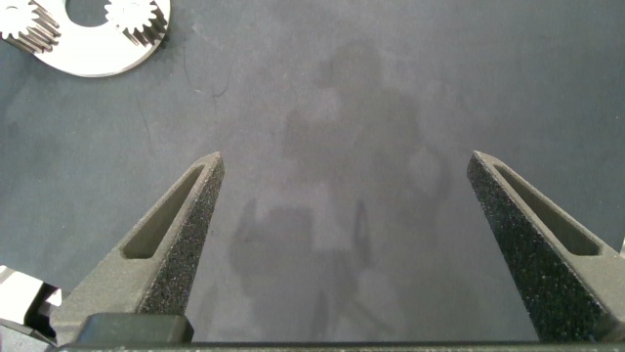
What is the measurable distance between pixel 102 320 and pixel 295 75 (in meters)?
0.281

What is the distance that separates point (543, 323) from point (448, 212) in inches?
9.58

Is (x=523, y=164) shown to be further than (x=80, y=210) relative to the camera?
Yes

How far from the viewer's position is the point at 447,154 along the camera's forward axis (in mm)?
321

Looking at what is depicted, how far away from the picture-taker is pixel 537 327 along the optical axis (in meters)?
0.086

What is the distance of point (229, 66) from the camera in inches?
12.04

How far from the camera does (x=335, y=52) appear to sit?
317 mm

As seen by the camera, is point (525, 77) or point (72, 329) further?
point (525, 77)

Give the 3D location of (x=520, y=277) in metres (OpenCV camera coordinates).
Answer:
(0.061, 0.030, 0.093)

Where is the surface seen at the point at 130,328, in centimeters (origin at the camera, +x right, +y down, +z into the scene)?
(-3.7, 3.0, 6.2)

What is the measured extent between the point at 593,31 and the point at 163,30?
0.451m

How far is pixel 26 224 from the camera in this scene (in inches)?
10.92

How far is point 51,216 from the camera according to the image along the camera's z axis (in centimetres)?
28.0

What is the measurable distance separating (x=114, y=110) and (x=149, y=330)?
293 millimetres

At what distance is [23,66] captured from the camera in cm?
28.7

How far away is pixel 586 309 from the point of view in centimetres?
7.0

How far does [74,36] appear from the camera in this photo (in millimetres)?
285

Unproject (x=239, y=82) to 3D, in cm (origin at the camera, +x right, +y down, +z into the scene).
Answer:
(-7.4, -9.1, 30.5)

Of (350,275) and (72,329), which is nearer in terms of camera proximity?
(72,329)

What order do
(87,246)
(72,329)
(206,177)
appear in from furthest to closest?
(87,246)
(206,177)
(72,329)

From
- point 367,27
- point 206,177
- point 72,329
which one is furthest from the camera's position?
point 367,27

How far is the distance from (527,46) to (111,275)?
0.417 meters

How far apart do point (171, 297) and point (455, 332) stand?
31.1 centimetres
